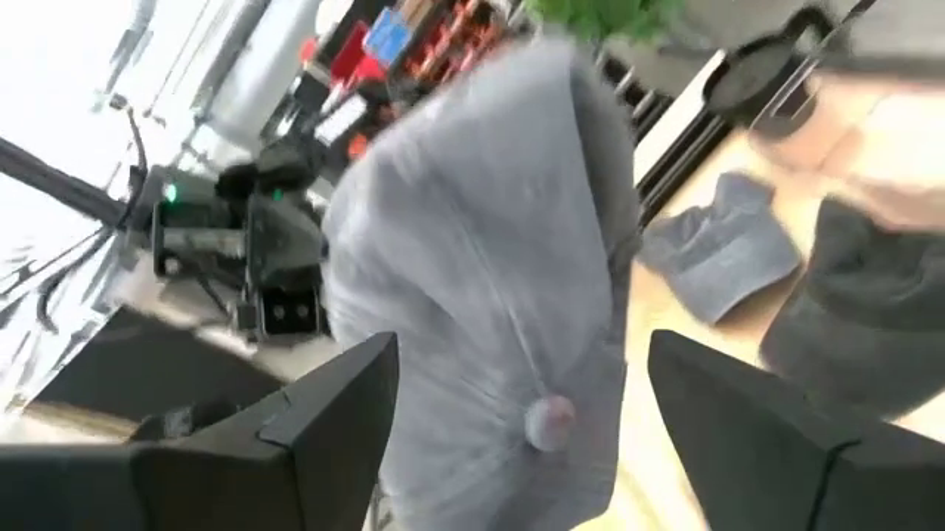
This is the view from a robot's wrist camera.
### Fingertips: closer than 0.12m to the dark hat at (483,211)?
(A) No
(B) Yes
(B) Yes

